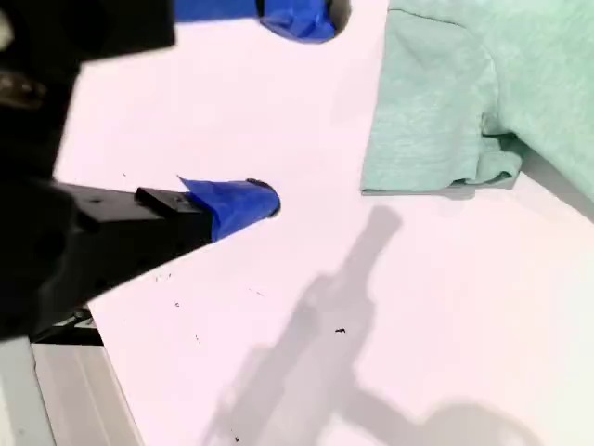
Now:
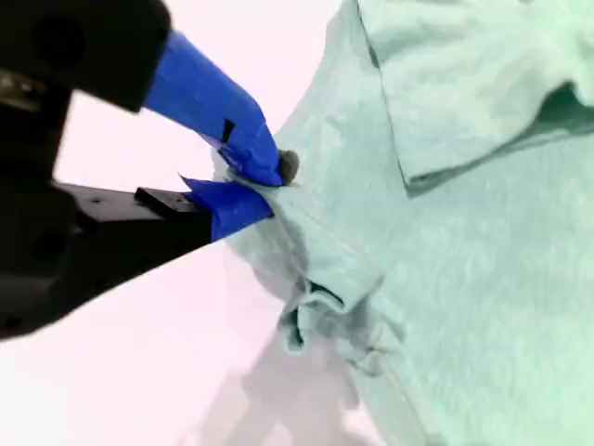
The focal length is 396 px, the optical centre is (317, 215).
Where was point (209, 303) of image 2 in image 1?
[318, 129]
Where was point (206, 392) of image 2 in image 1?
[315, 202]
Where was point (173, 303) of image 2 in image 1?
[278, 135]
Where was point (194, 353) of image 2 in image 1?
[302, 173]
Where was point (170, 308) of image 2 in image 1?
[276, 140]
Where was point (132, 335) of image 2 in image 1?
[235, 167]
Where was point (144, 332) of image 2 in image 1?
[248, 162]
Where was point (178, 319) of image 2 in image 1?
[285, 147]
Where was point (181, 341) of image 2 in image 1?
[288, 165]
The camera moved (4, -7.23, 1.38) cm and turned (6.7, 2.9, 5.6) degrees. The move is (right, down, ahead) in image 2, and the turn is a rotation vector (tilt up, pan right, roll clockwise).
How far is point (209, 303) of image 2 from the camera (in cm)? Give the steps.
Same point in image 1: (318, 129)
Lens distortion: too large to triangulate
Estimated depth ≈ 20.0 cm
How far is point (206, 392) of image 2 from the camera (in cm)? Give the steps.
Same point in image 1: (315, 202)
Lens distortion: too large to triangulate
Estimated depth ≈ 18.6 cm
